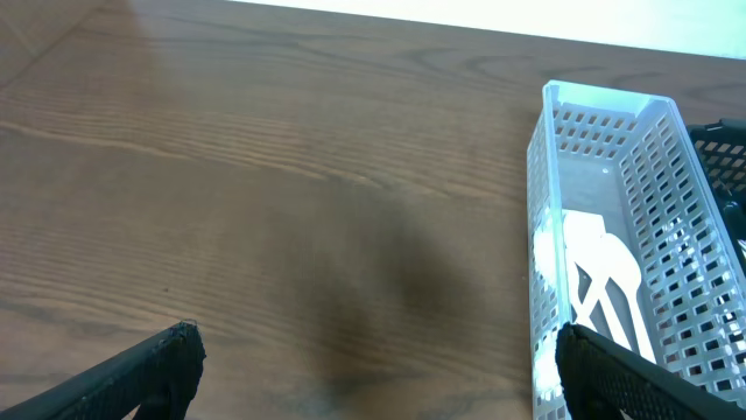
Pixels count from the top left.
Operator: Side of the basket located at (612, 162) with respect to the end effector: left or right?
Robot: right
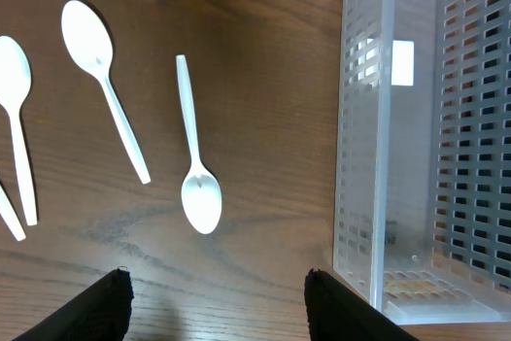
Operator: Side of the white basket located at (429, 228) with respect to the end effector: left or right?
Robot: right
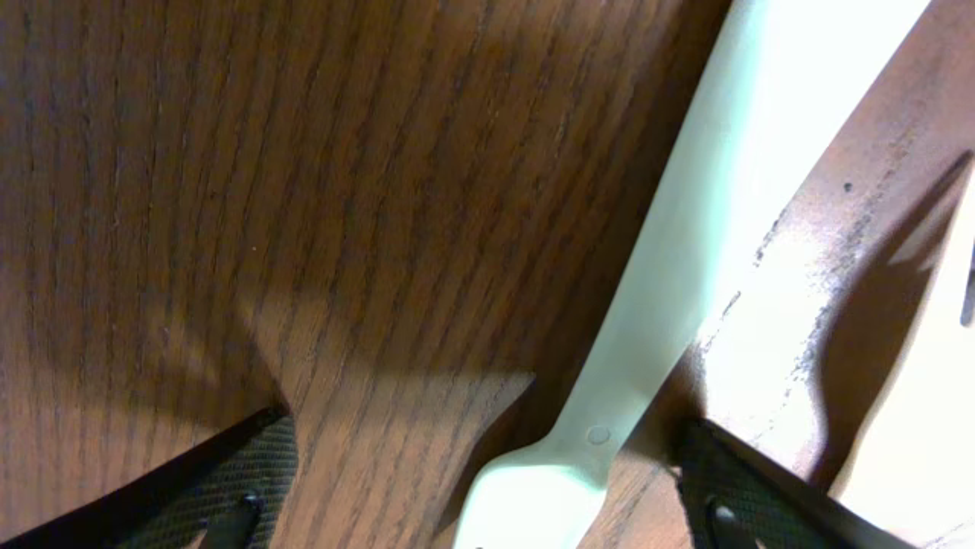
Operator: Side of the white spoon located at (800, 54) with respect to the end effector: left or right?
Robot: right
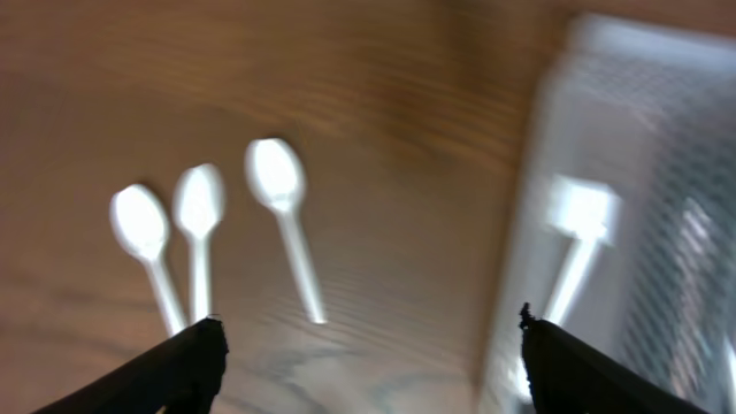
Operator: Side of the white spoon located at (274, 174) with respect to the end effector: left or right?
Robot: left
